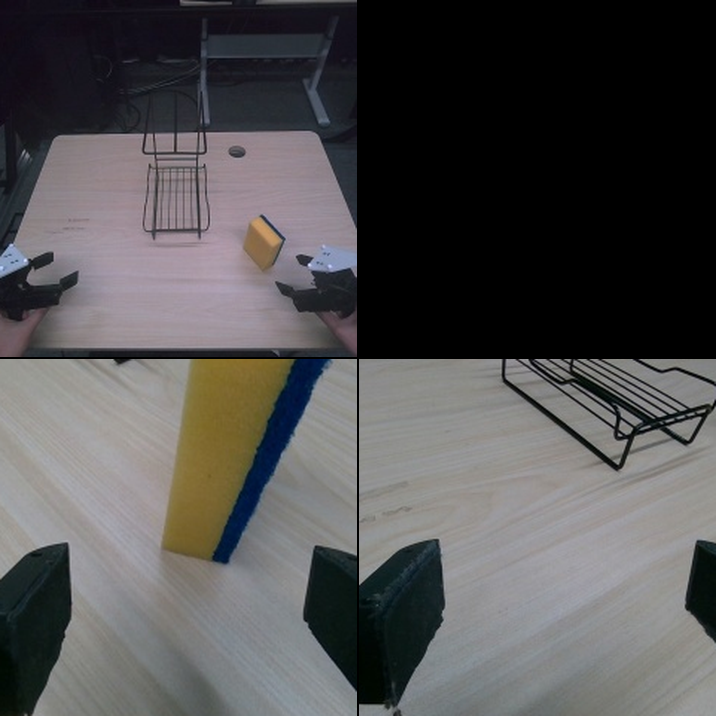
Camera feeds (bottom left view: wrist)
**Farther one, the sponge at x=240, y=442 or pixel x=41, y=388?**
Pixel x=41, y=388

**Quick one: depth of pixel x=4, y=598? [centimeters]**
Roughly 6.7 cm

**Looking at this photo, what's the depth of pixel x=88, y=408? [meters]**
Roughly 0.223 m

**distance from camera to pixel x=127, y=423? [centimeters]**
Roughly 22.0 cm

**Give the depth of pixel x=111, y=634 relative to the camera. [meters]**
Roughly 0.149 m

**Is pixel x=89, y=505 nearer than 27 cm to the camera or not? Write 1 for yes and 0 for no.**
1

